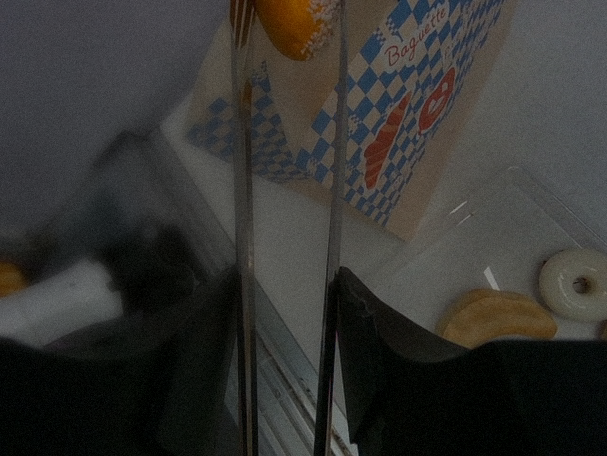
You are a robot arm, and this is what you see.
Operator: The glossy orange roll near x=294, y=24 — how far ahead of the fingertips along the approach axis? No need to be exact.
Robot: Approx. 8 centimetres
